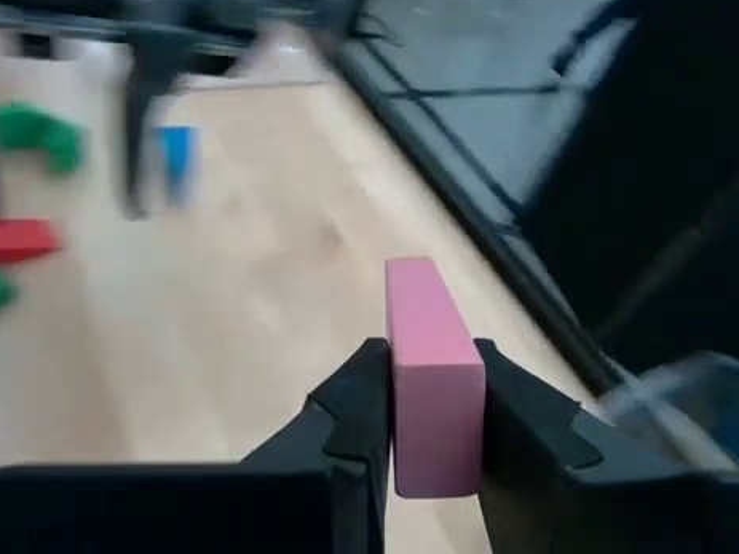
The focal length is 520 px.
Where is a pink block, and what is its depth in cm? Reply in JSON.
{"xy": [436, 360], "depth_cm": 8.3}
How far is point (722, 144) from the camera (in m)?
1.15
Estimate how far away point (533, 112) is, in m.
2.47
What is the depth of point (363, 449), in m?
0.06
